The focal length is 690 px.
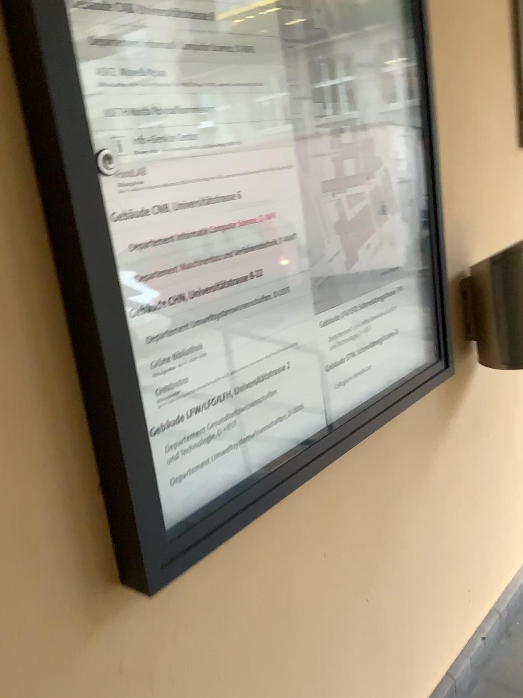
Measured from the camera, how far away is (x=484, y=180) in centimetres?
193

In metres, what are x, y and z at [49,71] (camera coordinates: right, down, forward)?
(-0.24, -0.31, 0.76)

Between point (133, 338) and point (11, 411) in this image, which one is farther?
point (133, 338)

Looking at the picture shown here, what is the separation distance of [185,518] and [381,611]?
2.41ft

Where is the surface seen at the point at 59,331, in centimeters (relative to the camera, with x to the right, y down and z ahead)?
(-25, -2, 85)

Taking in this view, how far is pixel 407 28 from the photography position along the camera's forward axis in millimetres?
1415

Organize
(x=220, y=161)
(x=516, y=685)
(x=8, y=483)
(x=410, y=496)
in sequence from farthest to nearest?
(x=516, y=685)
(x=410, y=496)
(x=220, y=161)
(x=8, y=483)

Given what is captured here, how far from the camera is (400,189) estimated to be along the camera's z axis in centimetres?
143

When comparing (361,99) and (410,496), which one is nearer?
(361,99)

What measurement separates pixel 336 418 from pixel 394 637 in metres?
0.62

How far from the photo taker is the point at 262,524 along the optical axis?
3.95 ft

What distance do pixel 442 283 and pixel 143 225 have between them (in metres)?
0.98

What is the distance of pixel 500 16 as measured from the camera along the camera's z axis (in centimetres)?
188

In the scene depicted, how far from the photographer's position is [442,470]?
5.75 ft

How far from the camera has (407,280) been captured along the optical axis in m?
1.48

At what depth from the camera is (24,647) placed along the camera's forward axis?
834mm

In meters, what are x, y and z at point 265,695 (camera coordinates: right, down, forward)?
(0.01, 0.60, 1.22)

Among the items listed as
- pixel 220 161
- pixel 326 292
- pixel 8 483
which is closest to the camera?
pixel 8 483

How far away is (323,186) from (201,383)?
0.45 metres

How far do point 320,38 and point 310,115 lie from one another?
0.14 m

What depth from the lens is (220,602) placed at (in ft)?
3.68

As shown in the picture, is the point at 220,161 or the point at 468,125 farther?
the point at 468,125

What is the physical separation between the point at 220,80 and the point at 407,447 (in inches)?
37.4
